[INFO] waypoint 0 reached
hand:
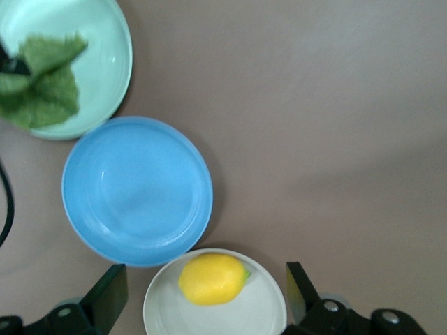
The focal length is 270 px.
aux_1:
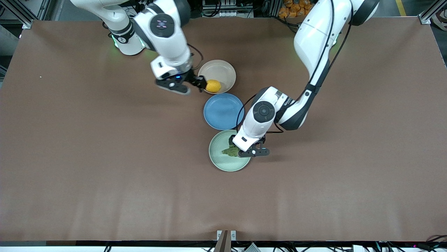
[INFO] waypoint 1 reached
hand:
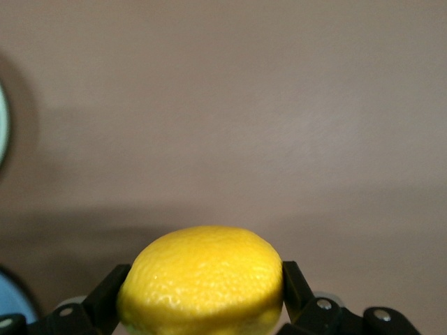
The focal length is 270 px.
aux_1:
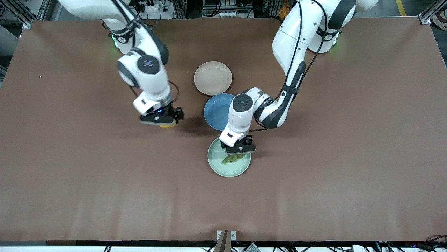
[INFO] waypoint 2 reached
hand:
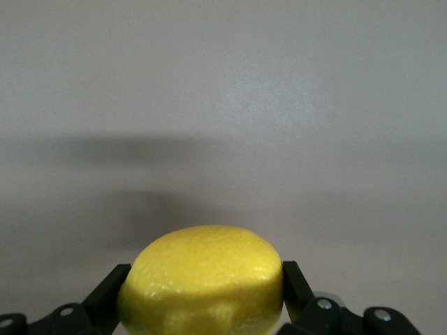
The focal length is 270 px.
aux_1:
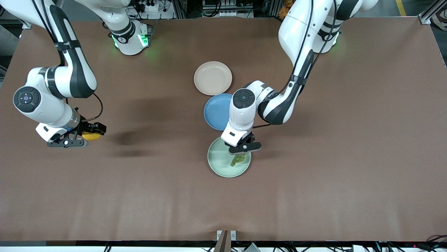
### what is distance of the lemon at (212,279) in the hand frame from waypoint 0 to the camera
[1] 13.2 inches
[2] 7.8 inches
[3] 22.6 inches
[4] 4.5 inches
[1]

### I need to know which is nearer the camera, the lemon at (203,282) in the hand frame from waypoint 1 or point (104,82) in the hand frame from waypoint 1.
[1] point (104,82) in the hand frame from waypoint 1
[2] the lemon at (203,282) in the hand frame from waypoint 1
[2]

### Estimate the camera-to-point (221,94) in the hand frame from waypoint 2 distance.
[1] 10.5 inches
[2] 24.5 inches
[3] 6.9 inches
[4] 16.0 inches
[1]

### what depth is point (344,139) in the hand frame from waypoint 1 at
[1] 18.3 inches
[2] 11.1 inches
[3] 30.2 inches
[2]

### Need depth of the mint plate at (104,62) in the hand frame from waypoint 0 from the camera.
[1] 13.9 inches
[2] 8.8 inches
[1]

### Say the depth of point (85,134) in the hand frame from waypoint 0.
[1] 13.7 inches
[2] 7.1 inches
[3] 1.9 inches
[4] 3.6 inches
[1]

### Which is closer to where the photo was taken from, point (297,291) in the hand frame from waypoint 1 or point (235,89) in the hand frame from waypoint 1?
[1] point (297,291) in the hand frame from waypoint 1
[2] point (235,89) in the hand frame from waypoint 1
[1]

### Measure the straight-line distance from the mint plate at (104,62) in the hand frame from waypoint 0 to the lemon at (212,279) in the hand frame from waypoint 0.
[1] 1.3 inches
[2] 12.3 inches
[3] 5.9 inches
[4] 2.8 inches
[2]

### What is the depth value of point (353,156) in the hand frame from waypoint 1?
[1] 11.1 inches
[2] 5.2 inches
[1]

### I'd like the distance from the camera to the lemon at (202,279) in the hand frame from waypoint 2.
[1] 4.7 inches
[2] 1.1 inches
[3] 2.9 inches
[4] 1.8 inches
[1]

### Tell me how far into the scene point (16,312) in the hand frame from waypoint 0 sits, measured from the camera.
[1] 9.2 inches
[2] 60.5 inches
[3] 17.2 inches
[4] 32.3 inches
[3]

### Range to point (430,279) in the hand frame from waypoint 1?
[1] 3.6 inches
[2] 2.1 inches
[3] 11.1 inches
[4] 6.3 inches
[3]

